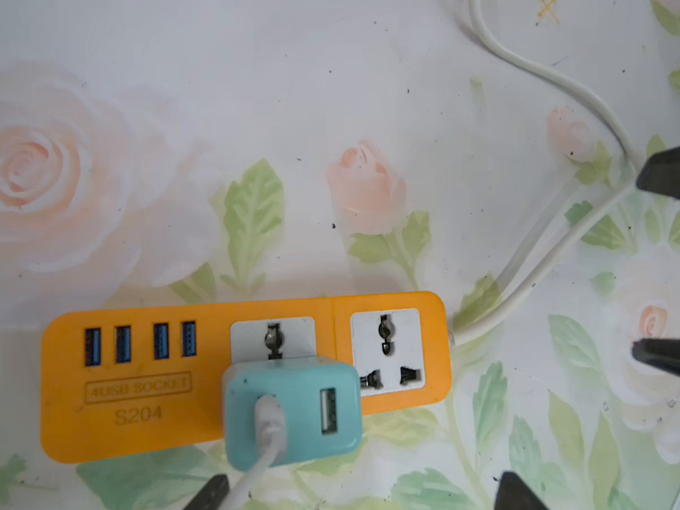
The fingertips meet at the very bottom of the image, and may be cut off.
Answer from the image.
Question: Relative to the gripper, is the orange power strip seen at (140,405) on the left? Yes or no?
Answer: yes

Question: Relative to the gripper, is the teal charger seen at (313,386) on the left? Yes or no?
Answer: yes

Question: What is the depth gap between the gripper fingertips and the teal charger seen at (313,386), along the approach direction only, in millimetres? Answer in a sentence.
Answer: For the fingertips to be even with the teal charger seen at (313,386), the arm must advance 28 mm.

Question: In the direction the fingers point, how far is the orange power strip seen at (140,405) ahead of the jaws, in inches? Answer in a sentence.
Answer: Projected onto the approach axis, the distance from the fingertips to the orange power strip seen at (140,405) comes to 1.7 in.

